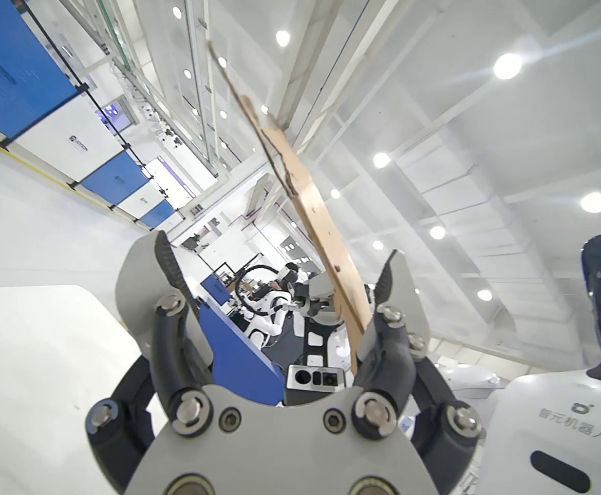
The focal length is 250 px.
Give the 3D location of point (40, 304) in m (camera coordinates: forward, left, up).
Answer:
(0.391, 0.477, -0.105)

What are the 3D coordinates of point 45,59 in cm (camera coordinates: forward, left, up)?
(197.8, 245.9, 183.7)

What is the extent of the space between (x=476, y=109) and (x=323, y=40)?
1922mm

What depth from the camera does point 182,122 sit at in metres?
6.101

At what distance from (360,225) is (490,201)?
8.045 feet

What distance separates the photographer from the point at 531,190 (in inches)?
106.10

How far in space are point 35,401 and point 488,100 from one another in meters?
3.414

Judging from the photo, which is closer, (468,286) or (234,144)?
(468,286)

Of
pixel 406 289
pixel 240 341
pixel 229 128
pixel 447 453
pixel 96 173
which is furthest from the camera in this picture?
pixel 229 128

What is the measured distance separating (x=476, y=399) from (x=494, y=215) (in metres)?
3.541

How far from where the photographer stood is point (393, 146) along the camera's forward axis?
3436 mm

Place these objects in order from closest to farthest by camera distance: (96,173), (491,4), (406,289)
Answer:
(406,289), (491,4), (96,173)

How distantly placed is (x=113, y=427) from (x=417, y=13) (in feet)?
10.691

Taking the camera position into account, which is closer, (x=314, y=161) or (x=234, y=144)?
(x=314, y=161)

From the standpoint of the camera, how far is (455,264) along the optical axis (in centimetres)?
438.3

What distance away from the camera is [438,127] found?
2.860 metres

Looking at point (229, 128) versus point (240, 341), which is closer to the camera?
point (240, 341)

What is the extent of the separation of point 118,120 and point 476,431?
23.633 ft

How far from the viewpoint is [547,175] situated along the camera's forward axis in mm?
2494

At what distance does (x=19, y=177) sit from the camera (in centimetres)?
216.7

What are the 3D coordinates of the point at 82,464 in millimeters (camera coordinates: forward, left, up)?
(254, 270, -272)

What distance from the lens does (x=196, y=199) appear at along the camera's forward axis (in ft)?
20.613

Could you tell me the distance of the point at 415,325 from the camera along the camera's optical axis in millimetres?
91
